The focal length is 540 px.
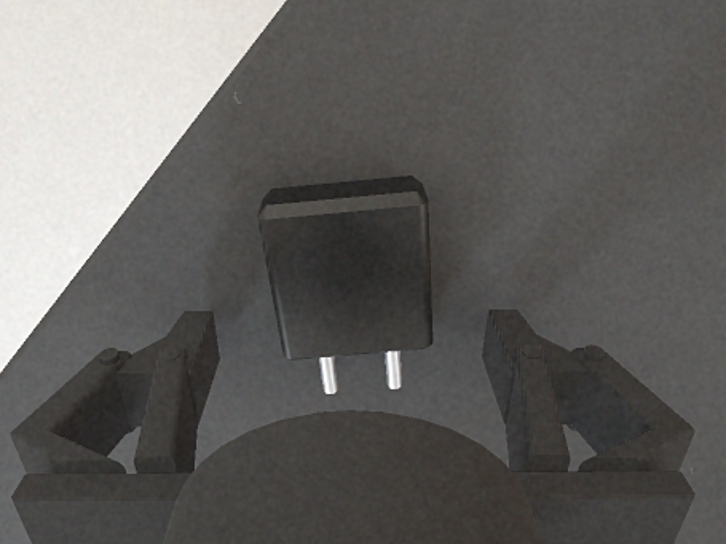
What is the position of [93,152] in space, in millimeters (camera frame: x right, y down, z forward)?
(-427, -191, 836)

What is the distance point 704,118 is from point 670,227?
0.03 metres

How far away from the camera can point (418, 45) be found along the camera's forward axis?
0.402 ft

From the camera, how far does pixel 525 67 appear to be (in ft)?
0.41

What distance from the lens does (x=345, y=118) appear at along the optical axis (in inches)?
5.15

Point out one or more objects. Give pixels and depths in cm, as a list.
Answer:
- plug [350,270]: 13.5 cm

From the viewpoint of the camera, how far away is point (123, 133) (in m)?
0.82

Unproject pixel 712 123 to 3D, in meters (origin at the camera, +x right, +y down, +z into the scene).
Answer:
(0.086, -0.037, 0.135)

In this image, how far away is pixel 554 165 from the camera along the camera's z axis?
139 millimetres

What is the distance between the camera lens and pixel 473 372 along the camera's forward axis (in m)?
0.17

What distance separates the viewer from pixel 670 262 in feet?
0.51

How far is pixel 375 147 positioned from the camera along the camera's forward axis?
0.442 feet
